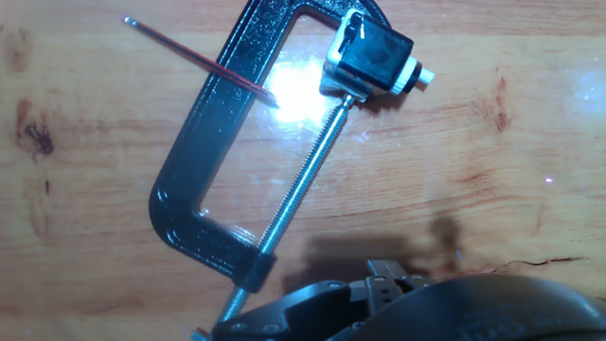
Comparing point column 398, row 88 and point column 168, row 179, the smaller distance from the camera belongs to point column 398, row 88.
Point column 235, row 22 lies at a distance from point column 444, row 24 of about 7.9 inches.
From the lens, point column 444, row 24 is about 16.1 inches away.
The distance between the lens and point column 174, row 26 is 16.2 inches.
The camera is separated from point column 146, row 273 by 16.6 inches.
